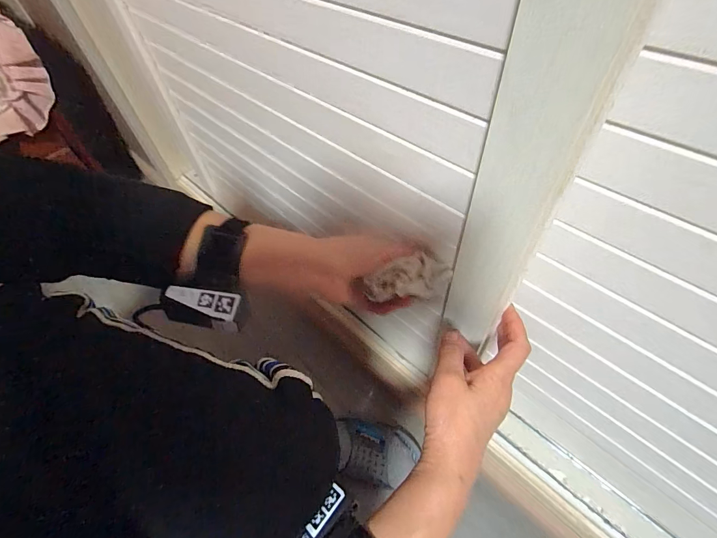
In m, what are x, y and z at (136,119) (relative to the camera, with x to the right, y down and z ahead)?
(-0.506, -0.340, 0.833)

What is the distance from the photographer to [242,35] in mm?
376

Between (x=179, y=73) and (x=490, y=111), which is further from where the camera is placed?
(x=179, y=73)

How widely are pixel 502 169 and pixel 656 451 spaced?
0.357 metres

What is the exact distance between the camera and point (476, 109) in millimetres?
239

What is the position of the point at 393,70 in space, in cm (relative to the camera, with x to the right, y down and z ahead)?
(2.5, -14.4, 26.7)

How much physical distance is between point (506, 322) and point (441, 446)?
0.131 m

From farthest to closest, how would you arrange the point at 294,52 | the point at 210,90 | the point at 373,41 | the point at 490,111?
the point at 210,90 > the point at 294,52 > the point at 373,41 > the point at 490,111

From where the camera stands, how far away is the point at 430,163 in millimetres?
299

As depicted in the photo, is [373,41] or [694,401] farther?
[694,401]

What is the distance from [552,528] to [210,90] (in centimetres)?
77.3

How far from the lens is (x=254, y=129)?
0.493 meters

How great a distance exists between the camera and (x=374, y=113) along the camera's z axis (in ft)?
1.013

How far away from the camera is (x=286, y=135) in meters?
0.439

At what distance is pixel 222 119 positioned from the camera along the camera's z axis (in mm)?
563

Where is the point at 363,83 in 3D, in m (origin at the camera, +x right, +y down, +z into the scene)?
(0.004, -0.150, 0.297)

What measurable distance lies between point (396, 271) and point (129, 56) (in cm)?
77.5

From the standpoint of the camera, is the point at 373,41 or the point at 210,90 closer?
the point at 373,41

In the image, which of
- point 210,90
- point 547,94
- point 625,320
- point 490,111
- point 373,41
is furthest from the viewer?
point 210,90

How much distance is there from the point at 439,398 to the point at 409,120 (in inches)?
8.69

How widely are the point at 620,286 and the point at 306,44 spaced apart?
325 mm

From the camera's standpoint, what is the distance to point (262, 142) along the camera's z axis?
0.502 m

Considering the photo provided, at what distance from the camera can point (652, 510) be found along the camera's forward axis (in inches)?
17.12
